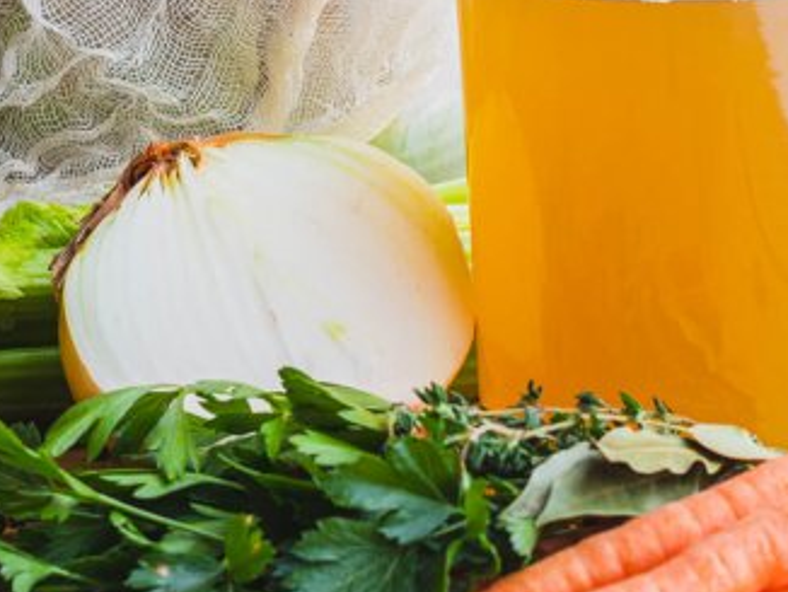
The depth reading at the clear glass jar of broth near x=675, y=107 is 75.0cm.
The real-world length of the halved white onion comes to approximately 9.4cm.
